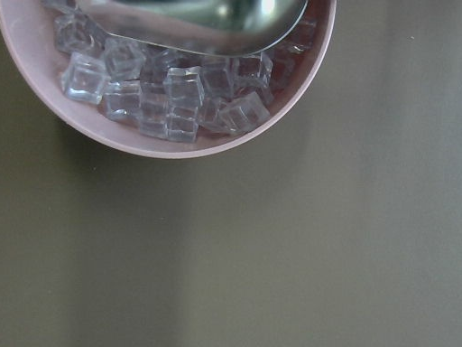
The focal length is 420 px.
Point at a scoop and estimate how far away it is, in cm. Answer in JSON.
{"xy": [221, 27], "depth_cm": 24.7}
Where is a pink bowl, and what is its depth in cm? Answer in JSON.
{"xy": [26, 24], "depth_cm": 25.9}
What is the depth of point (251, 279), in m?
0.35
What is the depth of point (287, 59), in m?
0.30
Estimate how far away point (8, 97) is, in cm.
33.2
